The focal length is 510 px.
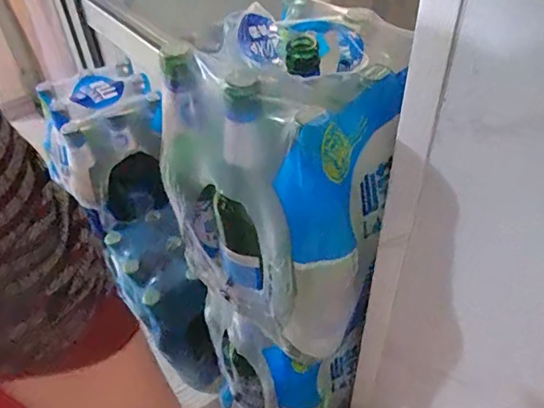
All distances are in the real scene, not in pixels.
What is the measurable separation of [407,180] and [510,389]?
172 millimetres

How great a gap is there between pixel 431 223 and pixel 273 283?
0.145 m

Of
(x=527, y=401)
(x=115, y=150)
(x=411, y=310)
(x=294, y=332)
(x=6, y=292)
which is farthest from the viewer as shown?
(x=115, y=150)

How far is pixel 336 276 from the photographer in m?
0.397

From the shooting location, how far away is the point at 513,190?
276 mm

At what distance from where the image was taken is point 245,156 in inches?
14.95

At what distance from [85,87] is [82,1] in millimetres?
330

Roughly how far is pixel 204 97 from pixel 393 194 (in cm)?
15.7

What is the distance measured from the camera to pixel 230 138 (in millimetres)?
382

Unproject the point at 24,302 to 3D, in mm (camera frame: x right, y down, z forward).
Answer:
(-135, 54, 285)

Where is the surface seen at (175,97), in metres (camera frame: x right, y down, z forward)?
(-0.076, -0.084, 0.411)

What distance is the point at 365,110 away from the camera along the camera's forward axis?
36.9cm

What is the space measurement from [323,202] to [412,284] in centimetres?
10.9

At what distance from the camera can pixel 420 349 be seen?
0.429m

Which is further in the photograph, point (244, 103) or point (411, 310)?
point (411, 310)

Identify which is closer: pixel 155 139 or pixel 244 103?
pixel 244 103

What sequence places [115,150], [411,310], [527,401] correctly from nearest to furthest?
[527,401]
[411,310]
[115,150]

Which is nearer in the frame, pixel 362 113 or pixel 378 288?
pixel 362 113

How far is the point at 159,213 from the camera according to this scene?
2.738ft

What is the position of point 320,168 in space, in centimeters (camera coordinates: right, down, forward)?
(3.2, -2.3, 33.3)

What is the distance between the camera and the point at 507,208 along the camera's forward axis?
0.928 feet

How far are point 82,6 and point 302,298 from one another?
930 millimetres

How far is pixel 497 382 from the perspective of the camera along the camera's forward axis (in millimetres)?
373
